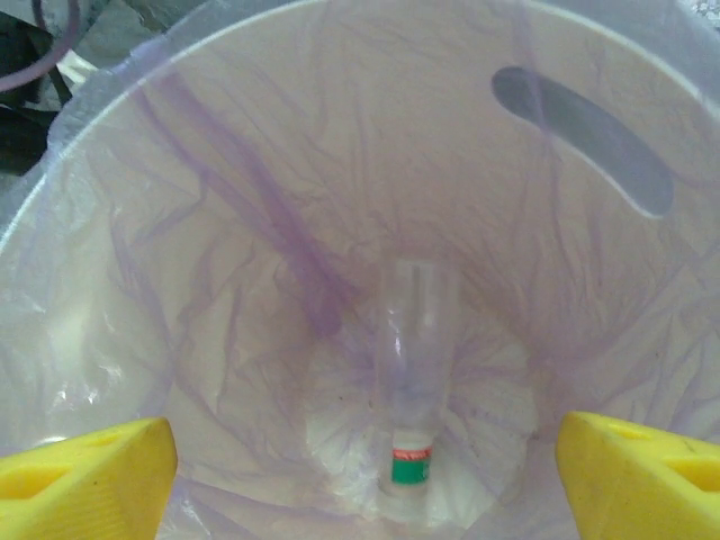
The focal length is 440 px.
<question>Would the point at column 268, row 475 be more than 0.8 m from the camera in this shot? Reply YES or NO.</question>
<answer>NO.</answer>
<question>Would the point at column 194, row 487 be more than 0.1 m from the camera in this shot? Reply YES or NO.</question>
<answer>YES.</answer>
<question>Would the point at column 303, row 92 be more than 0.4 m from the camera in this shot? Reply YES or NO.</question>
<answer>NO.</answer>
